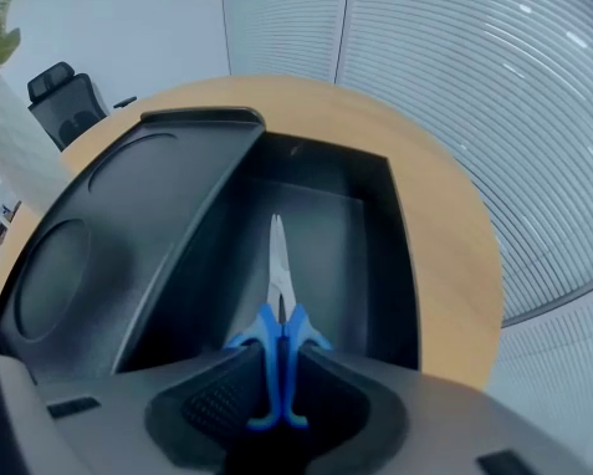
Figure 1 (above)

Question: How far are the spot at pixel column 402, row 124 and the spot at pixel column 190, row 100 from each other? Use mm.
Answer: The distance is about 565 millimetres.

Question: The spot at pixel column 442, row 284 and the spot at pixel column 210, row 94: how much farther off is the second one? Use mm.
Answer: Around 268 millimetres, I think.

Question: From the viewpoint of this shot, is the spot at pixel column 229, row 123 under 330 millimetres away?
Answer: yes

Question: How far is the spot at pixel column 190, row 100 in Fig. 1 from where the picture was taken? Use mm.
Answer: Estimated at 401 millimetres.

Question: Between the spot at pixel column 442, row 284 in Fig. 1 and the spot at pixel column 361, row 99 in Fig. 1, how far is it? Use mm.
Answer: Looks like 642 millimetres.

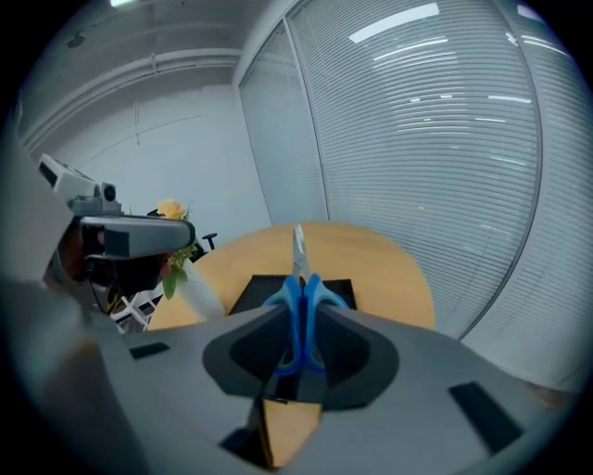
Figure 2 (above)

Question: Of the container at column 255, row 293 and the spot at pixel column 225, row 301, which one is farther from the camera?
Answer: The spot at pixel column 225, row 301 is the more distant one.

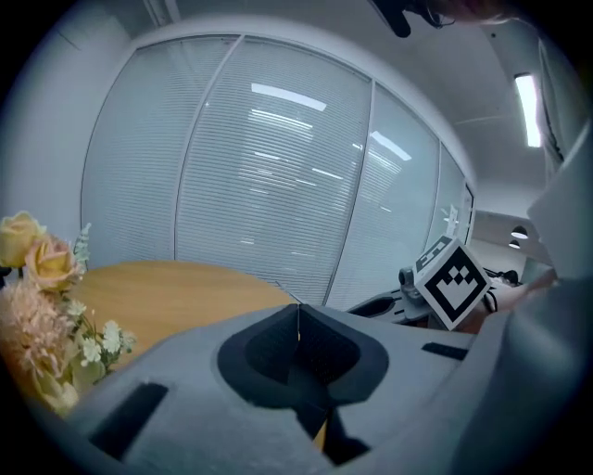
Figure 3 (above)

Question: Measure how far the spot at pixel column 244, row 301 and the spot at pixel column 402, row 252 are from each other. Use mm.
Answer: It comes to 1329 millimetres.

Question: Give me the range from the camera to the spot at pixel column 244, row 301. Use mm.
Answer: 461 millimetres from the camera.

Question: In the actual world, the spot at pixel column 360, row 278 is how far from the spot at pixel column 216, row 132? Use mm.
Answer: ~1394 millimetres

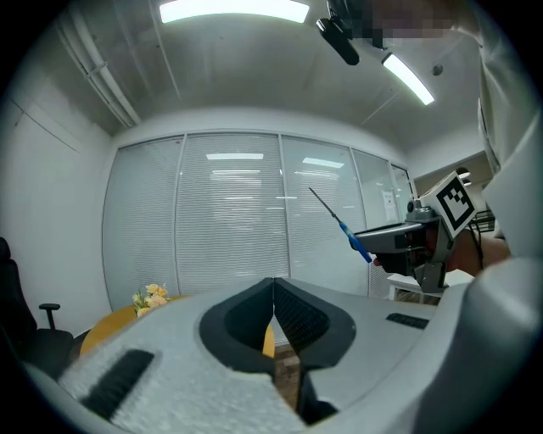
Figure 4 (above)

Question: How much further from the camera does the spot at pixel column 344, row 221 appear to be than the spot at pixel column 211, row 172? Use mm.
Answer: That's about 185 millimetres.

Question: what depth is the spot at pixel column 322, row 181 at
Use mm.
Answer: Maybe 1378 millimetres.

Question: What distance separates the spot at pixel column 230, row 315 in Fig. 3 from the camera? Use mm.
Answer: It's roughly 370 millimetres from the lens.

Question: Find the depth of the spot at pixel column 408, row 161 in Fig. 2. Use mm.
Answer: The depth is 468 millimetres.

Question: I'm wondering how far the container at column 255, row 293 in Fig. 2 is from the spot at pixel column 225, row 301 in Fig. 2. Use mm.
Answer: Somewhere around 136 millimetres.

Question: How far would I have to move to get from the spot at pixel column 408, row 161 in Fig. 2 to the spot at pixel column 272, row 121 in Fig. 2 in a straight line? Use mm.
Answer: approx 1133 millimetres

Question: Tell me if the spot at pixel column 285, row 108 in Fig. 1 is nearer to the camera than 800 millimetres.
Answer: yes

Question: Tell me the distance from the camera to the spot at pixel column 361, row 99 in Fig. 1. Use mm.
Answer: The spot at pixel column 361, row 99 in Fig. 1 sits about 552 millimetres away.

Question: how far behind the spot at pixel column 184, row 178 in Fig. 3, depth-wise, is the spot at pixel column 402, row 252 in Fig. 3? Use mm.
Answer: 478 millimetres behind.

